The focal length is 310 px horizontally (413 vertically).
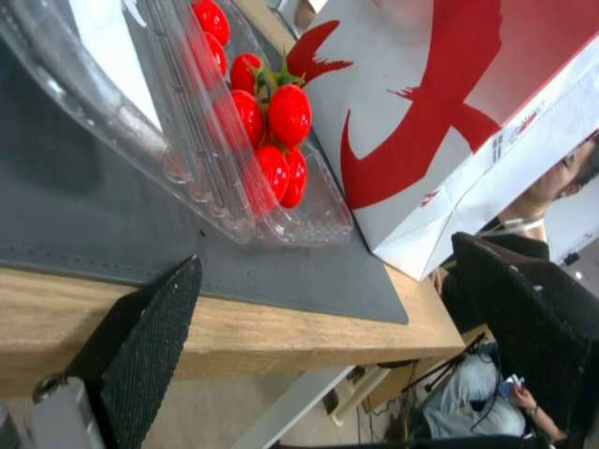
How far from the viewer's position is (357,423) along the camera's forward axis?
1652 mm

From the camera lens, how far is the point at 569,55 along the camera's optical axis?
0.264 meters

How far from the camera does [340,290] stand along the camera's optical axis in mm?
243

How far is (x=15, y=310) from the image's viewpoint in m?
0.081

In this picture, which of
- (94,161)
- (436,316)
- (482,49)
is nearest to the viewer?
(94,161)

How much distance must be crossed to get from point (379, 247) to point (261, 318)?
8.52 inches

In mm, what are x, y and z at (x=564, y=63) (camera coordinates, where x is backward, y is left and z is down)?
(-266, -233, -108)

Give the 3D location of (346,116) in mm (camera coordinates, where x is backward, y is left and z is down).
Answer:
(-386, -59, -105)

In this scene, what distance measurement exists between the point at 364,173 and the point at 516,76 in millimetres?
160

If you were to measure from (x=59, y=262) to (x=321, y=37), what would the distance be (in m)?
0.421

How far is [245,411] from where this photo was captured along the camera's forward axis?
1.107 metres

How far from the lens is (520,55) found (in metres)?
0.283

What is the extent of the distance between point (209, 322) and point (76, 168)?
0.221ft

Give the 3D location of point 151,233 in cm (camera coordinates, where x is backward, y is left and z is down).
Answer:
(-12.5, 6.1, 0.2)

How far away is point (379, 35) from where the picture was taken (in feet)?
1.222

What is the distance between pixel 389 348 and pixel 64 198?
0.248 meters

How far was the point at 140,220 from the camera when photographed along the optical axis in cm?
12.4

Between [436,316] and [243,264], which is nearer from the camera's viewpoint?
[243,264]

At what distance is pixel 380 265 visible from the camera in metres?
0.360

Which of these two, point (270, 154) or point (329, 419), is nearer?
point (270, 154)

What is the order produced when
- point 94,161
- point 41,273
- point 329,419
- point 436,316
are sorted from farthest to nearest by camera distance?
point 329,419
point 436,316
point 94,161
point 41,273

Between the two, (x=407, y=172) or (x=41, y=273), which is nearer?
(x=41, y=273)

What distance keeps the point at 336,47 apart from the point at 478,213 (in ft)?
0.853
